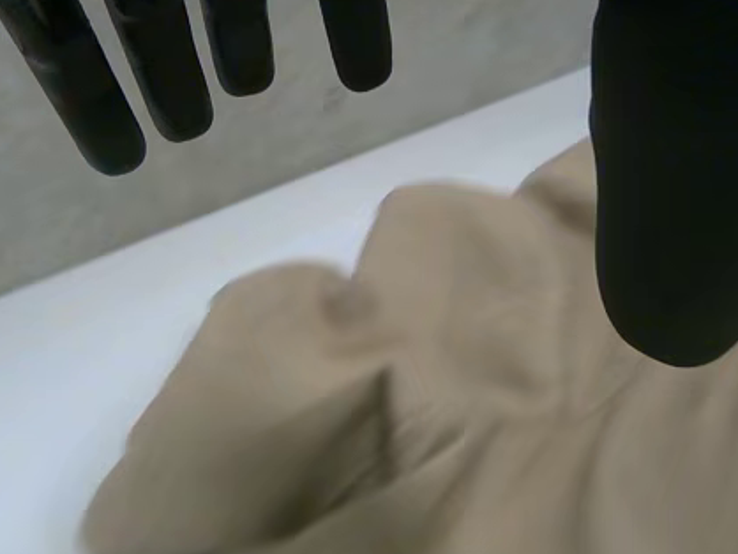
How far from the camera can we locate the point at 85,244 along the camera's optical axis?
0.664 m

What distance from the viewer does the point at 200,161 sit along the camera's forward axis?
0.703 meters

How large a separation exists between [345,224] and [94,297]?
0.233m

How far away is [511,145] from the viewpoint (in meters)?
0.758

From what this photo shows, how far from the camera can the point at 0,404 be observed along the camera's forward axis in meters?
0.480

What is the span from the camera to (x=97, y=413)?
1.510ft

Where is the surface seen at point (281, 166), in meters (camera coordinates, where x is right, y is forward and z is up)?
(-0.095, 0.751, 0.121)

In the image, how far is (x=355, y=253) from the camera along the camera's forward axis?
608 mm

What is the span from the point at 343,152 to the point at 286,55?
12.5cm

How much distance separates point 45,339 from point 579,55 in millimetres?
751

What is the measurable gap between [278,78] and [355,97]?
0.316ft

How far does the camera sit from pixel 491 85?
2.850 ft

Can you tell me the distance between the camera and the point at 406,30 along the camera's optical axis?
0.786 metres

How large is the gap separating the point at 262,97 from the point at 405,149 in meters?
0.172

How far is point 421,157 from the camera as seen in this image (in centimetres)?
75.8

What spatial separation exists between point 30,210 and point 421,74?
0.451 metres

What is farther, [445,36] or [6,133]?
[445,36]

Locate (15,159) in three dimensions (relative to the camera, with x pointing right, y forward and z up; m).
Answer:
(-0.320, 0.614, 0.107)

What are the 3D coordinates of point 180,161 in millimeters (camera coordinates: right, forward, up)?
(-190, 692, 117)
